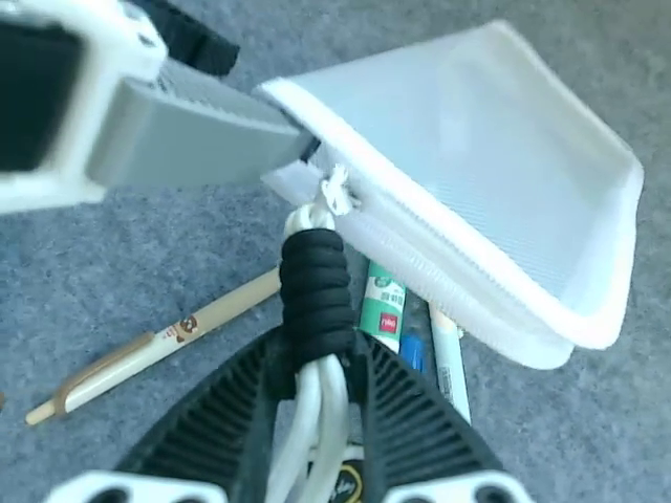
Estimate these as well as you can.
Camera-to-beige pen located at (x=158, y=347) range in centimeters? No need to be exact. Digits only. Answer: 21
Where along the depth axis is the white pen located at (x=448, y=362), counting from the camera in centimeters? No need to be exact. Digits only. Answer: 22
Please verify whether the lens is less than 50 cm from the green-labelled tube located at (x=385, y=302). (Y/N) Answer: Y.
Say the depth of the spot at (x=562, y=433). Give it in centimeters. No need to be exact. Digits only. Answer: 22
how much further is the spot at (x=527, y=446) than the spot at (x=336, y=303) from the cam
Give it in centimeters. No need to be exact. Digits only. Answer: 10
